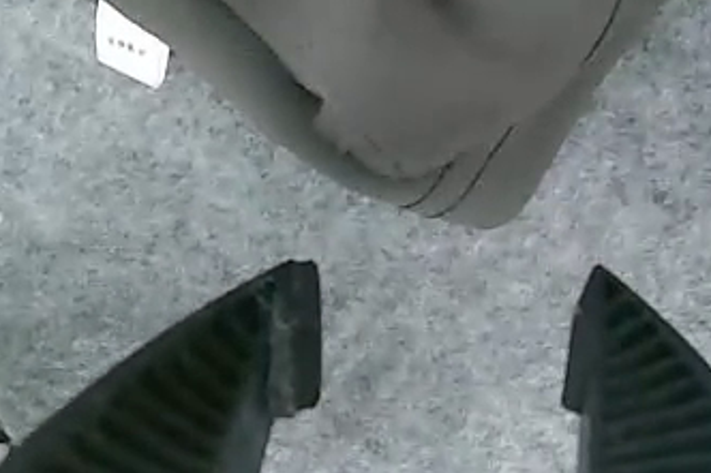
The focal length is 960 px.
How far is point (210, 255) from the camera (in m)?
0.208
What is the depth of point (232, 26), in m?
0.182
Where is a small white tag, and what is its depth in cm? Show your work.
Location: (129, 46)
Edges: (95, 26), (166, 77)
Size in the image = √((166 − 95)² + (77 − 26)²) = 87 px
Actual size ≈ 1.7 cm
Depth = focal length × actual size ÷ size in the image = 960 × 1.7 ÷ 87 = 18.8 cm
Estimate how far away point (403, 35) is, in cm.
17.6
